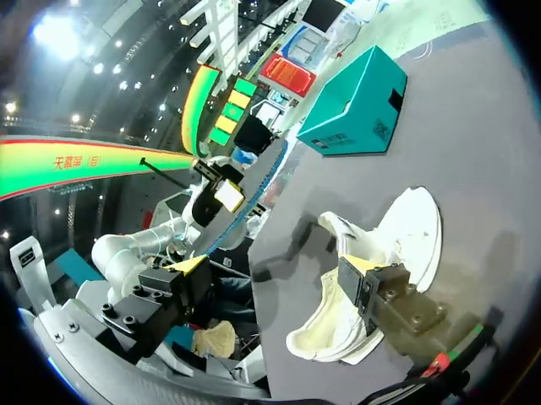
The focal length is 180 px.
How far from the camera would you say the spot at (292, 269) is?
495 millimetres.

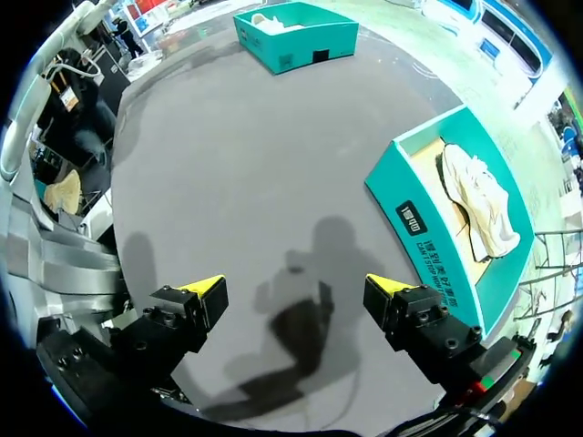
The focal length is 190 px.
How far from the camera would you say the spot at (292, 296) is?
313 millimetres.

